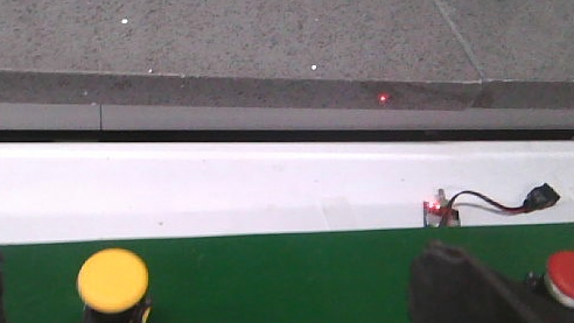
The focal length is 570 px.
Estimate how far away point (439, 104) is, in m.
0.577
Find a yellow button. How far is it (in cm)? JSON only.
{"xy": [113, 278], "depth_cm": 31.5}
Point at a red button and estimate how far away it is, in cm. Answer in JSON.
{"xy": [565, 264], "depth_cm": 34.0}
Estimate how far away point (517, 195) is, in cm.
58.8
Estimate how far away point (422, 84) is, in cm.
55.0
